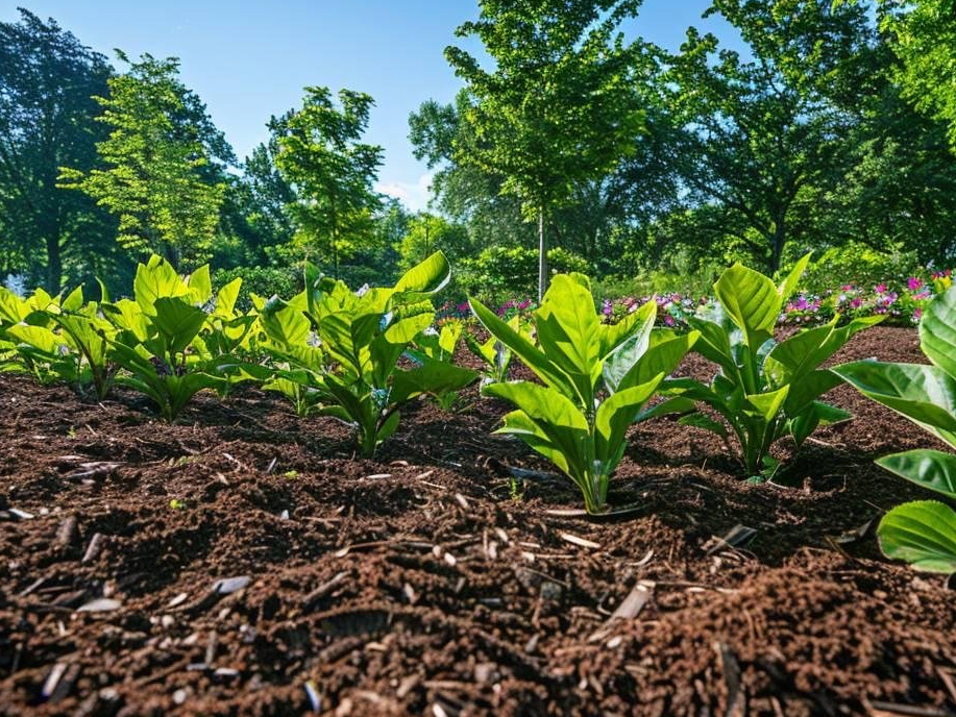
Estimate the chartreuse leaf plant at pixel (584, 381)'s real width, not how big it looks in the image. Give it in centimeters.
roughly 27.9 centimetres
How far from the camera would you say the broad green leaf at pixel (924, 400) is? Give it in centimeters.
roughly 60.9 centimetres
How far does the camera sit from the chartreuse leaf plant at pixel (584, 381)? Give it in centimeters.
roughly 80.2 centimetres
